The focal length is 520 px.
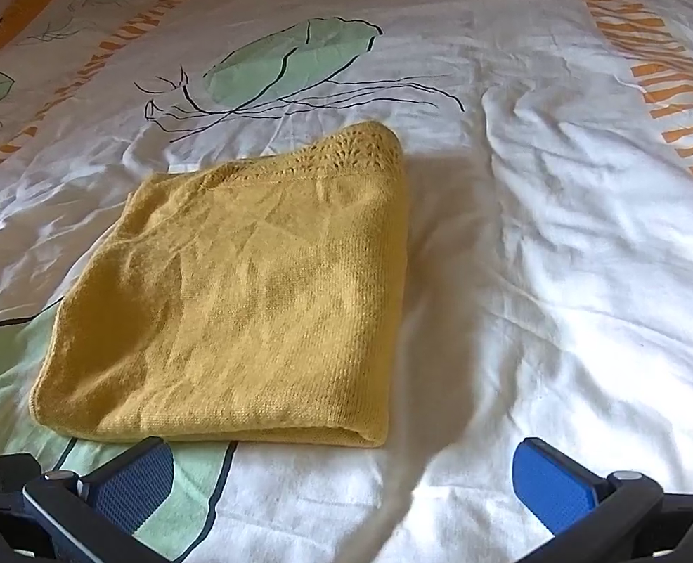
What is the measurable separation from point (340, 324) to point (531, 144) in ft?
0.719

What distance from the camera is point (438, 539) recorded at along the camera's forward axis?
0.169 meters

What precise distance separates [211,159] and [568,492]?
403mm

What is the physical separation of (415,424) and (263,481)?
6.7 cm

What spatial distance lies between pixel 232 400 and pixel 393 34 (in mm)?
496

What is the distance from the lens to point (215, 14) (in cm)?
83.5

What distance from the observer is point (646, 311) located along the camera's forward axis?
21.4 cm

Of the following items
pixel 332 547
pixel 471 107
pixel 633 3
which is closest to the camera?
pixel 332 547

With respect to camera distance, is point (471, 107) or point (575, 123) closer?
point (575, 123)

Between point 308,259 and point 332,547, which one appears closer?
point 332,547

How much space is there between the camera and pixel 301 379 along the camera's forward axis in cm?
20.1

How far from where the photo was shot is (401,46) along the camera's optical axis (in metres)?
0.528

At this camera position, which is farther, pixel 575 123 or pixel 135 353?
pixel 575 123

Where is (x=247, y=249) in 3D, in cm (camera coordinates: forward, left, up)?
(27.5, 5.2, 1.8)

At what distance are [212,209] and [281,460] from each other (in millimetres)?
178

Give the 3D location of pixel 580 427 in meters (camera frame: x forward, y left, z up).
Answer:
(0.187, -0.093, -0.056)

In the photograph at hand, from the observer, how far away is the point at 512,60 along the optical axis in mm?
461

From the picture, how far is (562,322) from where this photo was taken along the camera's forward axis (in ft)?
0.740

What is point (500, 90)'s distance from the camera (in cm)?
41.9

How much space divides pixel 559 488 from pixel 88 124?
2.132 feet

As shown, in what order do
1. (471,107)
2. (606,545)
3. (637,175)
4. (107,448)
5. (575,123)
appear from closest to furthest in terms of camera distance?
(606,545), (107,448), (637,175), (575,123), (471,107)

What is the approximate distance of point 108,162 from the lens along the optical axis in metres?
0.468

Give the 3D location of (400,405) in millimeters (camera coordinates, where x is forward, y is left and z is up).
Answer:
(213, -22, -51)
